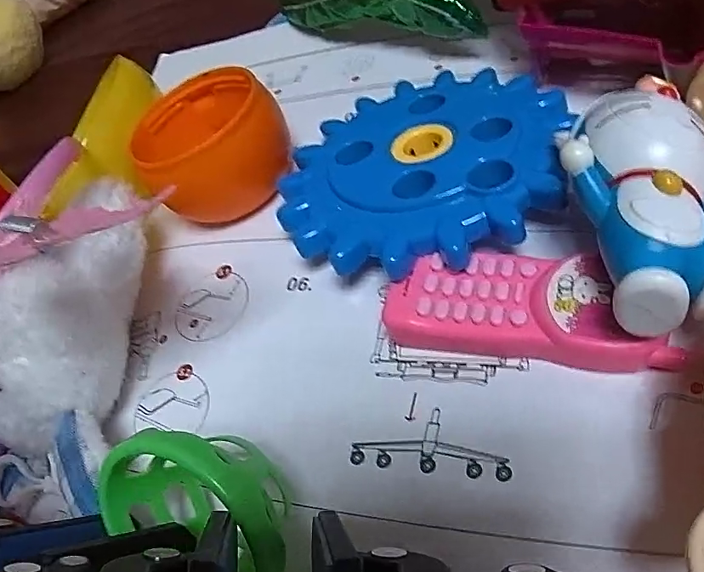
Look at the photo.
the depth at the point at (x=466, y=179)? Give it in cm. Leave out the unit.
21.9
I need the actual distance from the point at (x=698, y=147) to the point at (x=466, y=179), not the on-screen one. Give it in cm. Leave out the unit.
8.2
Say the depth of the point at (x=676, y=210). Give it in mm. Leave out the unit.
156
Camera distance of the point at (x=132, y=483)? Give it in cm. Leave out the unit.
16.8
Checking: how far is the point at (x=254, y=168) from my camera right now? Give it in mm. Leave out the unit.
266
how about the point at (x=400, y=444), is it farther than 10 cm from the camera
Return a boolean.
True
